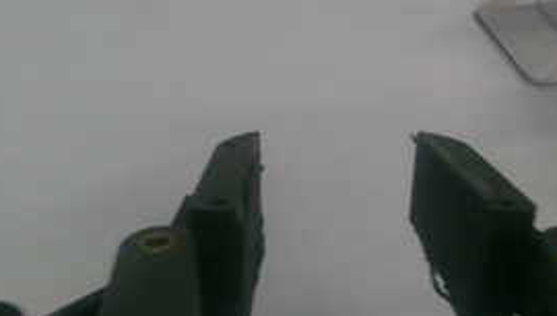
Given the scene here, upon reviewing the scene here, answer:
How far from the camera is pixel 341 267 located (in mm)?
137

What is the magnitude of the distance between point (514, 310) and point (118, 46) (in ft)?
0.57

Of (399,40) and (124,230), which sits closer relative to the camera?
(124,230)

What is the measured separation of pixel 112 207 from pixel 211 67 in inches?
2.91

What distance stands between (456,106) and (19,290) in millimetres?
170

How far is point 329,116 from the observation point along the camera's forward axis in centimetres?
17.6

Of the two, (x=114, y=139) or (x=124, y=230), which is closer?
(x=124, y=230)

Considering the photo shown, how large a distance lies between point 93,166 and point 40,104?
3.8 cm

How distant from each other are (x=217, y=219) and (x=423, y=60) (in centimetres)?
15.9

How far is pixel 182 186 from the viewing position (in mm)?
151

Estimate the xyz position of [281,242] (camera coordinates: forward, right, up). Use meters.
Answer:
(0.141, 0.001, -0.027)

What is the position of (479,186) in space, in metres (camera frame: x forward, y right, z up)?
(0.077, 0.035, -0.005)

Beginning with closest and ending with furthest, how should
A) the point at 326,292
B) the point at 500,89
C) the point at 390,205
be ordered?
the point at 326,292
the point at 390,205
the point at 500,89

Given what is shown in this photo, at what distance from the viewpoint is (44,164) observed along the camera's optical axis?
15.2 centimetres

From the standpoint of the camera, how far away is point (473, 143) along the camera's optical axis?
0.570 ft

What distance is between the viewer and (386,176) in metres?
0.16

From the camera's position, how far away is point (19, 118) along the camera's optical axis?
16.4 centimetres

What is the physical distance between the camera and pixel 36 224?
0.14 metres

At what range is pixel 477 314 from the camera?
7.7 centimetres

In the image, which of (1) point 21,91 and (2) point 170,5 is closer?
(1) point 21,91

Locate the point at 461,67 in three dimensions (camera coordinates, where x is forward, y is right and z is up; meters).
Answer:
(0.202, 0.084, 0.042)

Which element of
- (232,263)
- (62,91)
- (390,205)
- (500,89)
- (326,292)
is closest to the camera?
(232,263)

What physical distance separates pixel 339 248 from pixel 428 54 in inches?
4.42
